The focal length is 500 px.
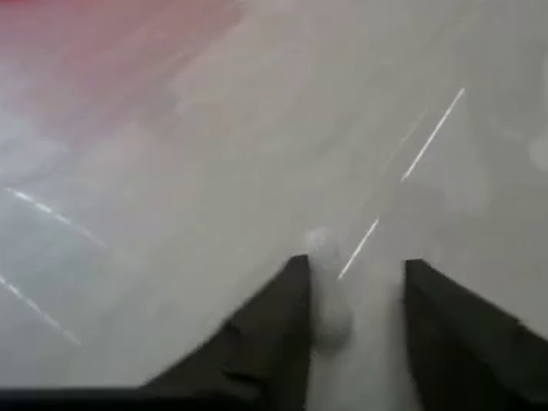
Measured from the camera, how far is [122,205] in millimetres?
116

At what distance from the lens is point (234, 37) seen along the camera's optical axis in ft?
0.458

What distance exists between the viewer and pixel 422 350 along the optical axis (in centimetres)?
8.9

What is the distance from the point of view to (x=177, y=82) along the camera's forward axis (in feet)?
0.438

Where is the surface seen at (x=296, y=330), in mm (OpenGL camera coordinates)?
(4, -19, -78)

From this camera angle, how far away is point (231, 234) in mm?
109

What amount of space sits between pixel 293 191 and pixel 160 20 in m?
0.072

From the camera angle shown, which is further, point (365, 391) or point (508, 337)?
point (365, 391)

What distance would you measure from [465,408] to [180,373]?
0.135 ft

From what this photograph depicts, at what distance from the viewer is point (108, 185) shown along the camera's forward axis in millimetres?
119

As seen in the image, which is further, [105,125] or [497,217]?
[105,125]

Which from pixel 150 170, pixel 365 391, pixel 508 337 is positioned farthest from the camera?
pixel 150 170

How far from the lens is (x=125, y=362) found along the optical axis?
0.325 ft

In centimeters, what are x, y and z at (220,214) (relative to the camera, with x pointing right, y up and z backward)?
(-1.2, -0.2, -11.2)

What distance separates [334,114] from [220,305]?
0.053 meters

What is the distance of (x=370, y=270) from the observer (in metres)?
0.102

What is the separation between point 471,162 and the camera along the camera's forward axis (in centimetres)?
10.9

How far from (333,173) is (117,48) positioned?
75 millimetres

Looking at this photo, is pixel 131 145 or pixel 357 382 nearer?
pixel 357 382

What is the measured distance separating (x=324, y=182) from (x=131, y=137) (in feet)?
0.162

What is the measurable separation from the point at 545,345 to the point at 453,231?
38 millimetres

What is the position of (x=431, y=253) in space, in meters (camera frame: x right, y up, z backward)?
(0.032, -0.010, -0.100)

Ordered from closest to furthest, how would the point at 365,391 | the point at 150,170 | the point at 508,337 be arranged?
the point at 508,337 < the point at 365,391 < the point at 150,170
